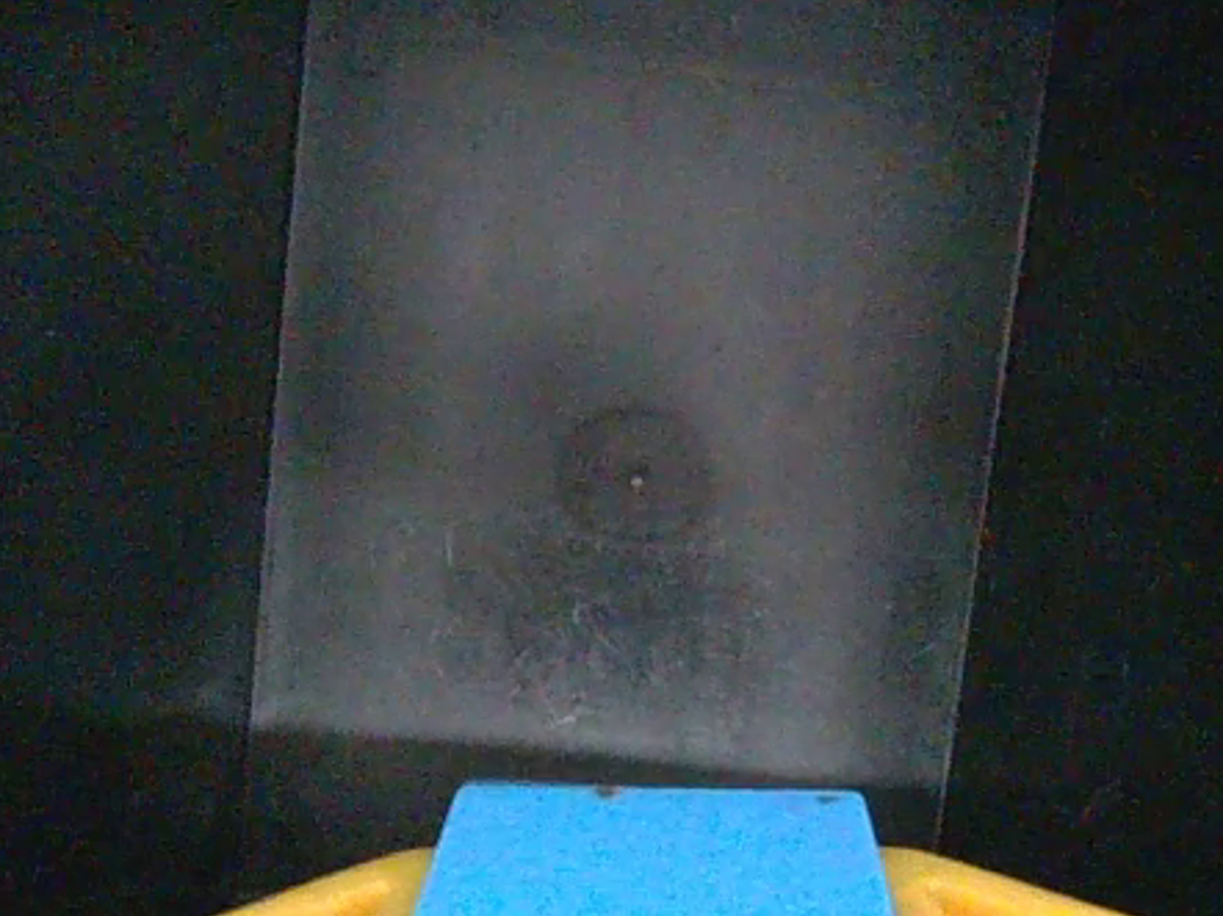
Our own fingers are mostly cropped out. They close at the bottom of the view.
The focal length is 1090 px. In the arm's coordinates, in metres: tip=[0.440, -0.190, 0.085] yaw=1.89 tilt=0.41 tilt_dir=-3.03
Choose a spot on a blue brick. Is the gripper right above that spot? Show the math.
Blue brick: at (654, 878)
Spot straight below the gripper: (657, 910)
Error right in the picture: about -0.002 m
Error up in the picture: about 0.010 m
Picture right, in the arm's axes = (cos(yaw), sin(yaw)) = (cos(1.89), sin(1.89)) = (-0.314, 0.949)
Picture up, in the arm's axes = (-sin(yaw), cos(yaw)) = (-0.949, -0.314)
Move = error right * picture right + error up * picture up = -0.002 * (-0.314, 0.949) + 0.010 * (-0.949, -0.314) = (-0.009, -0.005) m
New position = tip + move = (0.440, -0.190) + (-0.009, -0.005) = (0.431, -0.195) m
Length of the move = sqrt((-0.009)^2 + (-0.005)^2) = 0.010 m
Lined up (within 0.02 m)? 0.010 < 0.02, so yes
